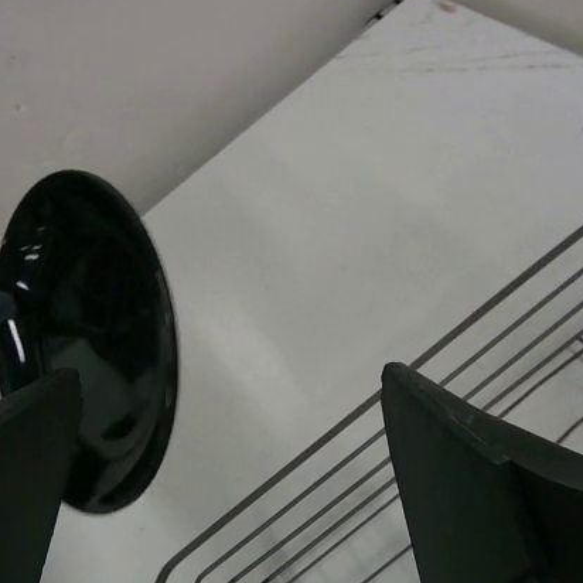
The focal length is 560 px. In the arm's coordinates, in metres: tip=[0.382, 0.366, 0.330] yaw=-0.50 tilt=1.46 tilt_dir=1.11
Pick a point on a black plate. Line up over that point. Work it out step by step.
Black plate: pixel (79, 259)
Where the gripper would land: (424, 553)
Gap right in the image ≈ -0.098 m
Gap up in the image ≈ 0.099 m
Image right, in the arm's axes = (cos(yaw), sin(yaw)) = (cos(-0.50), sin(-0.50)) = (0.878, -0.479)
Image up, in the arm's axes = (-sin(yaw), cos(yaw)) = (0.479, 0.878)
Move = gap right · image right + gap up · image up = -0.098 · (0.878, -0.479) + 0.099 · (0.479, 0.878) = (-0.039, 0.134) m
Goal = tip + move = (0.382, 0.366) + (-0.039, 0.134) = (0.343, 0.500) m
Distance to move = √((-0.039)² + 0.134²) = 0.140 m
Lined up before the move (within 0.02 m)? 0.140 ≥ 0.02, so no
